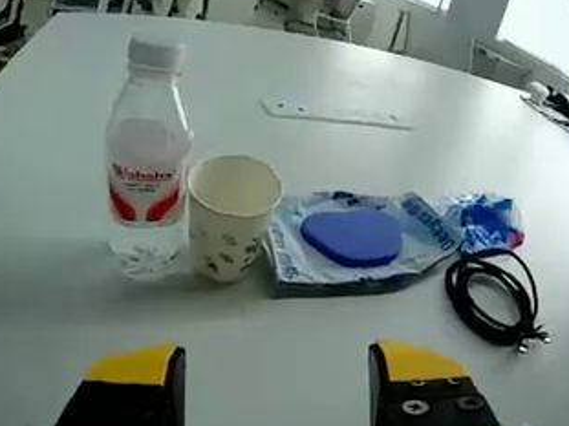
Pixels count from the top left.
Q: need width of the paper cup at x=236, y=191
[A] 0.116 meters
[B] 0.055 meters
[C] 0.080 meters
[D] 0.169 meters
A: [B]
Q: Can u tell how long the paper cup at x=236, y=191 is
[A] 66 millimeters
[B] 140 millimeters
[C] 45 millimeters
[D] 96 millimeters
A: [D]
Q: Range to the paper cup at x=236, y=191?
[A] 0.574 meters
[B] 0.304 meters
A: [B]
